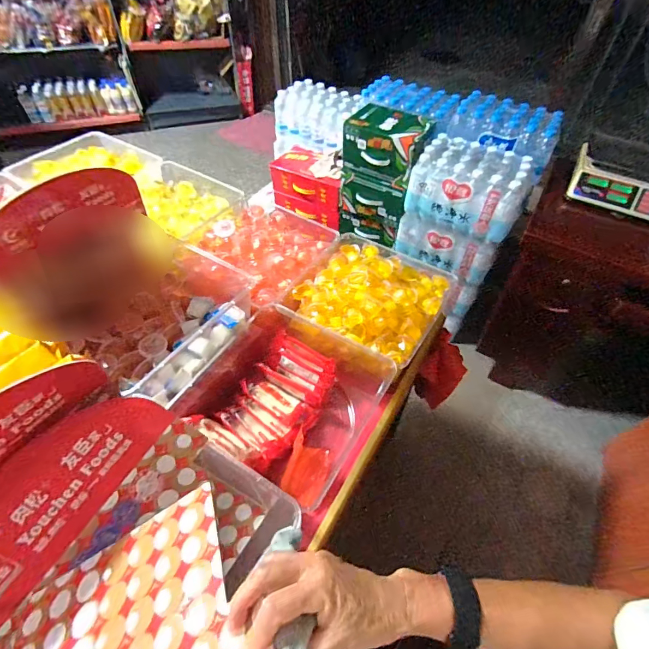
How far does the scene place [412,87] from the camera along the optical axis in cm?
141.5

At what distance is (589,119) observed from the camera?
2190mm

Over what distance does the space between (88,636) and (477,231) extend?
1303 mm

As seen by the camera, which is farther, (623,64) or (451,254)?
(623,64)

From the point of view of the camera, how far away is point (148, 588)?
37.3 centimetres

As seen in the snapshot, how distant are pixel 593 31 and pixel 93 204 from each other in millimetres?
2600

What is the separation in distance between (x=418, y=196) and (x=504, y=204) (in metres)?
0.287

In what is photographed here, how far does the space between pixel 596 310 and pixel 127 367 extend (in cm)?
145.8

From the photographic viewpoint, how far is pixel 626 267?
1.179 metres

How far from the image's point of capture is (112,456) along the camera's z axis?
466 millimetres

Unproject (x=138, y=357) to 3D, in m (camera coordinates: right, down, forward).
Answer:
(-0.341, 0.060, 0.728)

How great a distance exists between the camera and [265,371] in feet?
2.551

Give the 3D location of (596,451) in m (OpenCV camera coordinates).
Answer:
(1.027, 0.477, 1.360)

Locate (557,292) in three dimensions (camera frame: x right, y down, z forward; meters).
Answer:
(0.883, -0.121, 1.375)

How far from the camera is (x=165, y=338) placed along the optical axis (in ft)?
2.510

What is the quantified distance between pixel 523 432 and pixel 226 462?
150.5 centimetres

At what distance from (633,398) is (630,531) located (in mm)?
475

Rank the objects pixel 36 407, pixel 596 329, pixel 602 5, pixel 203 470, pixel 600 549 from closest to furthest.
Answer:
pixel 36 407, pixel 203 470, pixel 600 549, pixel 596 329, pixel 602 5

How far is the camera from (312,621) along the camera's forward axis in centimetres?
30.3

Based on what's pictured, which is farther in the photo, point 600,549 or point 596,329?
point 596,329

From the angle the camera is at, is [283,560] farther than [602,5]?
No

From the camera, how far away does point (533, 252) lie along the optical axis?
1.373 metres

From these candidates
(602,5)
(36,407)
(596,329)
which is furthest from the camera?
(602,5)
